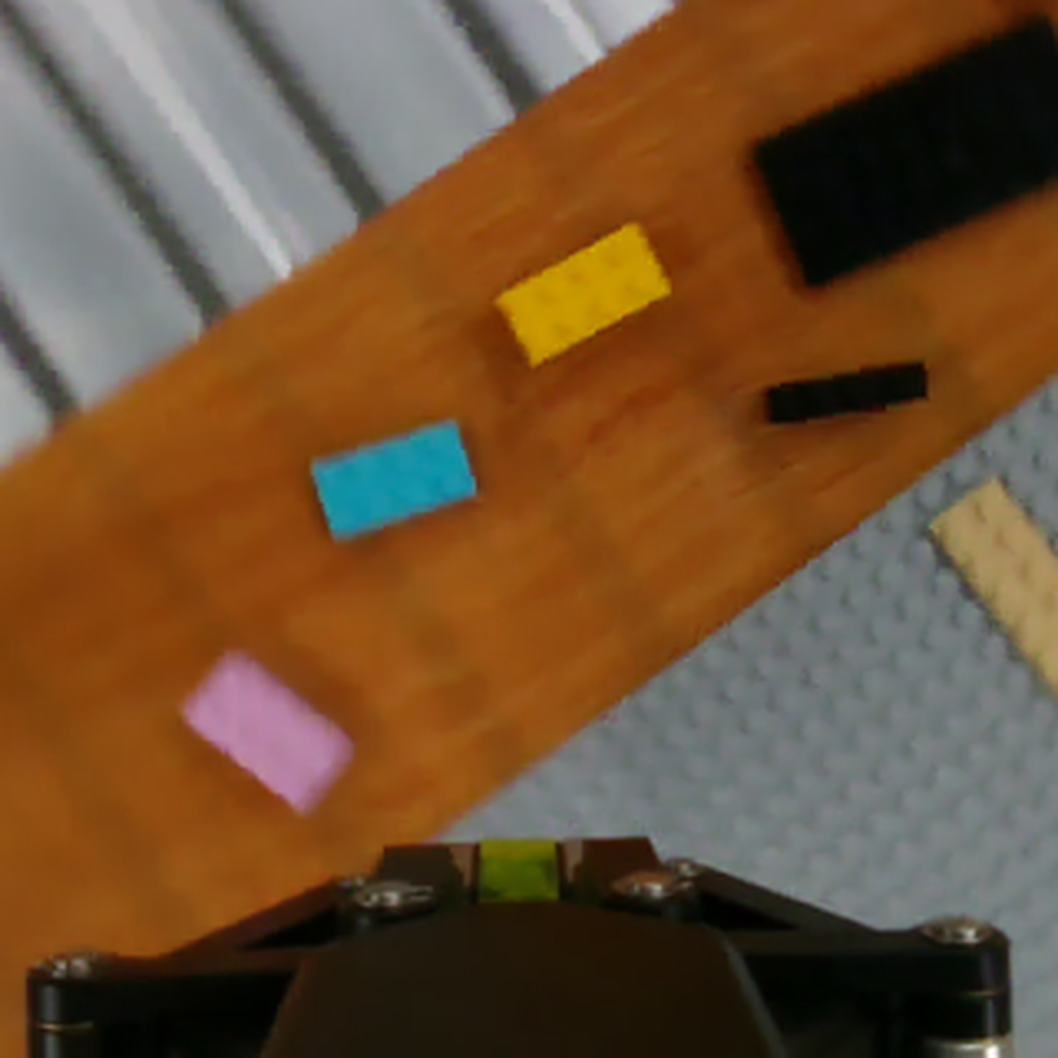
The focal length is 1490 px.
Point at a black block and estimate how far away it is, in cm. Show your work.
Position in the image: (973, 130)
Edges: (898, 83), (960, 222)
Size in pixels = √((960 − 898)² + (222 − 83)²) = 152 px
Actual size ≈ 3.1 cm
Distance = focal length × actual size ÷ size in pixels = 1490 × 3.1 ÷ 152 = 30.4 cm
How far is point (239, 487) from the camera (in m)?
0.32
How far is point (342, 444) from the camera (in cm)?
31.9
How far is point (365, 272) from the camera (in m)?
0.32
